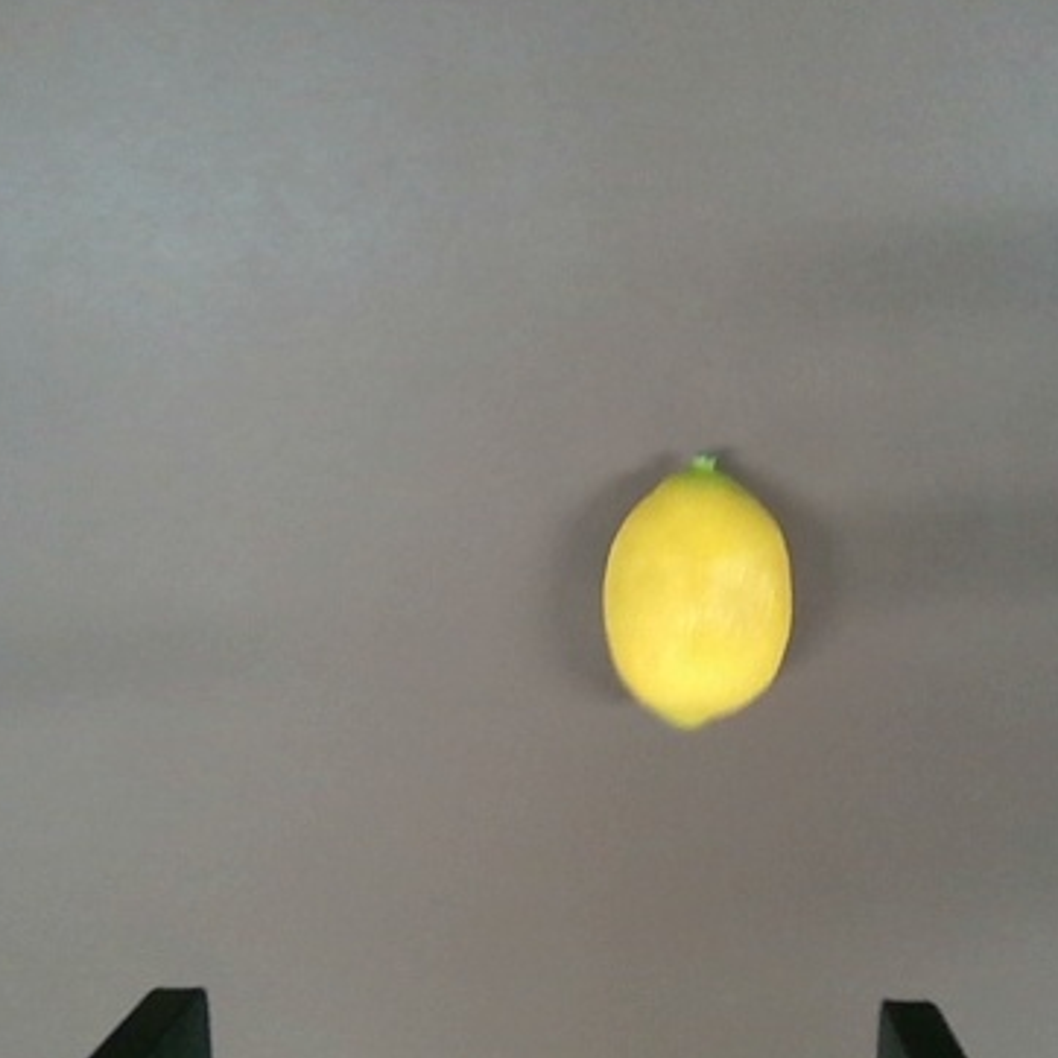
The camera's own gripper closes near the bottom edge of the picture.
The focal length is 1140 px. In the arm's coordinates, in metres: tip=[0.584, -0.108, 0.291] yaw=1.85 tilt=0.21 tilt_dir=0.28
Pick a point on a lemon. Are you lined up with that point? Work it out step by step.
Lemon: pixel (697, 585)
Spot straight below the gripper: (586, 590)
Offset right in the image ≈ 0.037 m
Offset up in the image ≈ 0.013 m
Image right, in the arm's axes = (cos(yaw), sin(yaw)) = (cos(1.85), sin(1.85)) = (-0.276, 0.961)
Image up, in the arm's axes = (-sin(yaw), cos(yaw)) = (-0.961, -0.276)
Move = offset right * image right + offset up * image up = 0.037 * (-0.276, 0.961) + 0.013 * (-0.961, -0.276) = (-0.023, 0.032) m
Target = tip + move = (0.584, -0.108) + (-0.023, 0.032) = (0.561, -0.076) m
Length of the move = sqrt((-0.023)^2 + 0.032^2) = 0.039 m
Lined up (within 0.02 m)? 0.039 >= 0.02, so no
